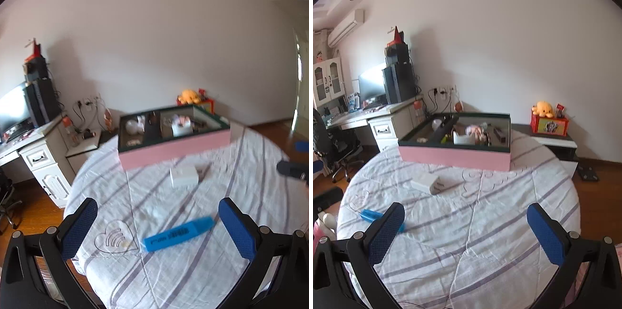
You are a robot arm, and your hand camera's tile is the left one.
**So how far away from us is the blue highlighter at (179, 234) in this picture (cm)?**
around 17.4 centimeters

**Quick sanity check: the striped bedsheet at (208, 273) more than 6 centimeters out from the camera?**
yep

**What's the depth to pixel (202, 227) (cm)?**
around 18.1 centimeters

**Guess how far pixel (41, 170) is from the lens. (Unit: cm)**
around 87.3 centimeters

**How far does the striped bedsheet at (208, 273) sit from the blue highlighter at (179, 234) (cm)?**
around 7.0 centimeters

